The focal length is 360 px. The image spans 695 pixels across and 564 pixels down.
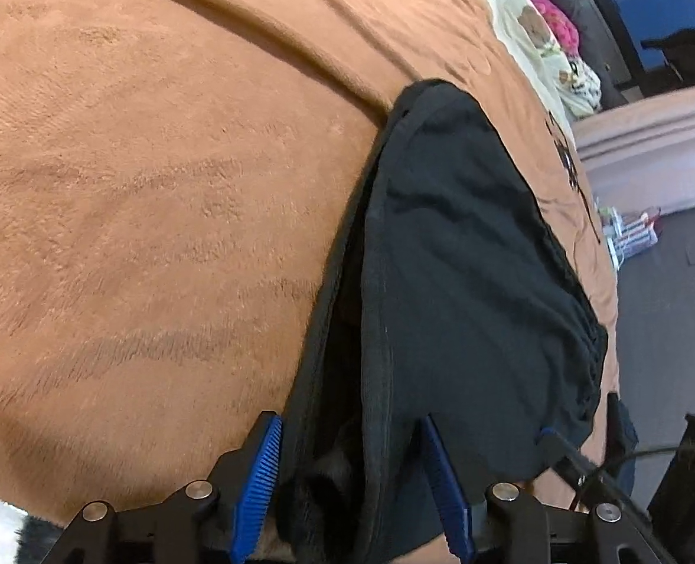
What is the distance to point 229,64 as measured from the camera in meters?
0.135

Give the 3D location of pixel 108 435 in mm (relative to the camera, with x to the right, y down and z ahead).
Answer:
(-62, 37, 73)

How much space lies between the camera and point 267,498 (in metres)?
0.082

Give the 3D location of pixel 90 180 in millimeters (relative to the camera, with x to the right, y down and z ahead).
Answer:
(-75, -32, 86)

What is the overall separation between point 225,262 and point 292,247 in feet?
0.095

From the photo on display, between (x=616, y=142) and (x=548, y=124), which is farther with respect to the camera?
(x=616, y=142)

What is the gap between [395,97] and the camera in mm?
229

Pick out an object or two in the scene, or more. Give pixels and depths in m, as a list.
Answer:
- black pants (452,271): 0.190 m

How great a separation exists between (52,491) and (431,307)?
166 millimetres

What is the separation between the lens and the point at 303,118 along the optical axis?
0.519ft

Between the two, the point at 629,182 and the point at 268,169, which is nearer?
the point at 268,169

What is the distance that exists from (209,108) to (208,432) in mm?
114

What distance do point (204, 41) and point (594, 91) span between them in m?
1.831

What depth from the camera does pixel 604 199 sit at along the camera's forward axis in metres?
1.508

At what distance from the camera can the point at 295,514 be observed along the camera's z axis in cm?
9.3

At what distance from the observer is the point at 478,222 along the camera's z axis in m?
0.214

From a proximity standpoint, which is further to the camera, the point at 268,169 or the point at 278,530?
the point at 268,169

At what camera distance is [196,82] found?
121mm
